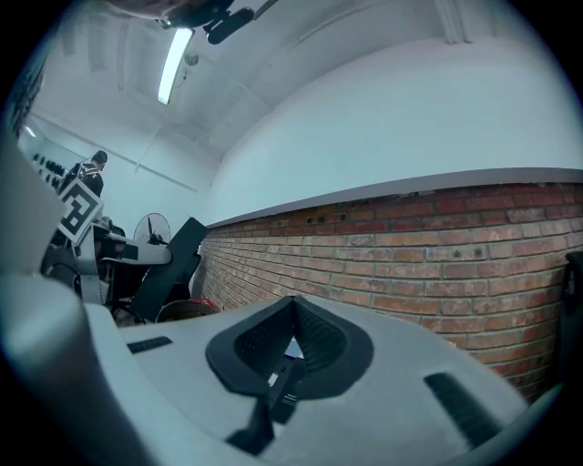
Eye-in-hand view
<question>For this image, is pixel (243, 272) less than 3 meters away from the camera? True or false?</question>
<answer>true</answer>
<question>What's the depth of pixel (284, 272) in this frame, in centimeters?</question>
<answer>about 76.2 centimeters</answer>
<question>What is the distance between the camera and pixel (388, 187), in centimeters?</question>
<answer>about 42.4 centimeters</answer>
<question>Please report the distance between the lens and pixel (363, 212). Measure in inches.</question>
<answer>about 22.3 inches</answer>
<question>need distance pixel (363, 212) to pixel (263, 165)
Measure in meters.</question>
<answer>about 0.879 meters</answer>
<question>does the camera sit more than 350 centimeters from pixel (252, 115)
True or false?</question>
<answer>false</answer>
